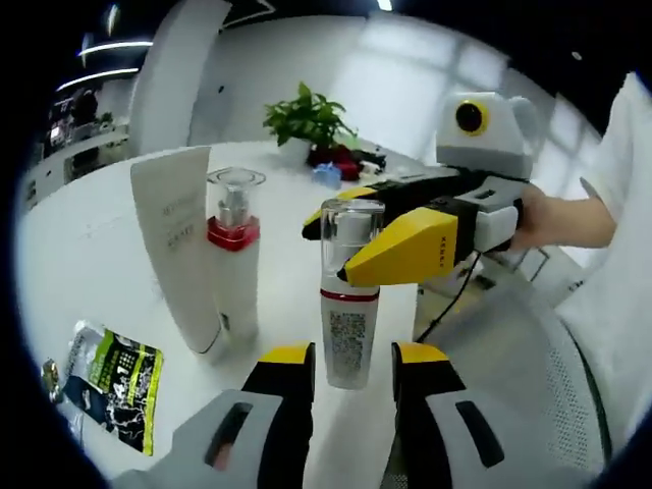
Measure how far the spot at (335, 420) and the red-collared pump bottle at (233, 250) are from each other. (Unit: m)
about 0.173m

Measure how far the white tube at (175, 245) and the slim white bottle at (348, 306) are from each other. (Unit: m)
about 0.100m

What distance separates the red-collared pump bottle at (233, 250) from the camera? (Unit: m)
about 0.134m

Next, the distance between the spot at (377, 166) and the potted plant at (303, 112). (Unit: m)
about 0.497m

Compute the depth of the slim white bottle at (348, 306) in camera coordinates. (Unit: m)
about 0.091m

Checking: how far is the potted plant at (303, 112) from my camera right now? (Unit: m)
about 0.769m

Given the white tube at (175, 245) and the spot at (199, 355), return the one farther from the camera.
the spot at (199, 355)

